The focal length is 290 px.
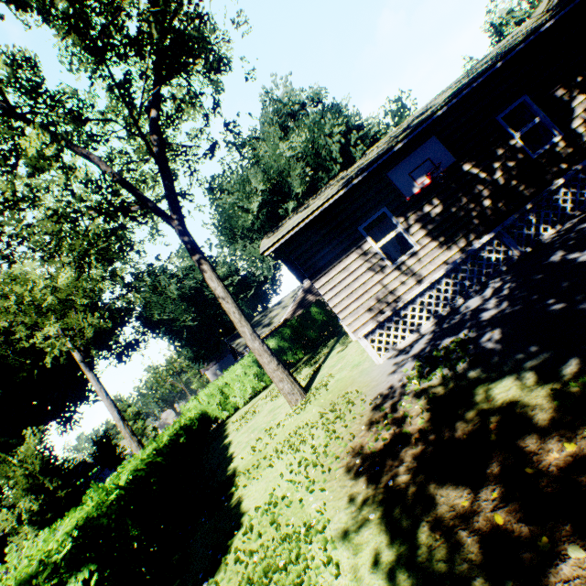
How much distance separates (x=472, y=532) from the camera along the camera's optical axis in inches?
103

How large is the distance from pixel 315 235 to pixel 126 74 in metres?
11.5

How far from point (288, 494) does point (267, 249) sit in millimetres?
5454

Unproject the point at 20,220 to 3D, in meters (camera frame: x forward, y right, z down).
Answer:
(10.50, -9.76, -2.61)

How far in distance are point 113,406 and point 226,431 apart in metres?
9.36

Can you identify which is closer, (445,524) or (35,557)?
(445,524)

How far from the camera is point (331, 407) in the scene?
807 centimetres

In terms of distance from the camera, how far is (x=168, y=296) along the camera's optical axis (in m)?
47.1

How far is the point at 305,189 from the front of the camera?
1115 inches

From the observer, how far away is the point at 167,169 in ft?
41.2

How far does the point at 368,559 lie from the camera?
122 inches

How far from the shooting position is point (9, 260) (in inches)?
416

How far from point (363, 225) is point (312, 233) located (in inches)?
60.9

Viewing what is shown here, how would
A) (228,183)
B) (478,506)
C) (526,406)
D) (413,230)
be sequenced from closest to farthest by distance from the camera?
(478,506), (526,406), (413,230), (228,183)

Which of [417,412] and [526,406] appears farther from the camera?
[417,412]

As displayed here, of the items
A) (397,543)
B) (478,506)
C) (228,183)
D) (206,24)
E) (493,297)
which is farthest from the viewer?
(228,183)

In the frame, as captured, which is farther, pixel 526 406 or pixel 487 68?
pixel 487 68

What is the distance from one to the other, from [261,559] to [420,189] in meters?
8.92

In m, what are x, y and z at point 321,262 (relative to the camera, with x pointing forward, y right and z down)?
(8.90, 0.88, -0.93)

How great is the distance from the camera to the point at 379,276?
8.70 m

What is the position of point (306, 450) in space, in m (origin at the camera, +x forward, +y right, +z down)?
(6.75, 0.31, 3.64)

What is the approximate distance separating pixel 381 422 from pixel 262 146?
133 ft

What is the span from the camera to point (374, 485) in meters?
4.07
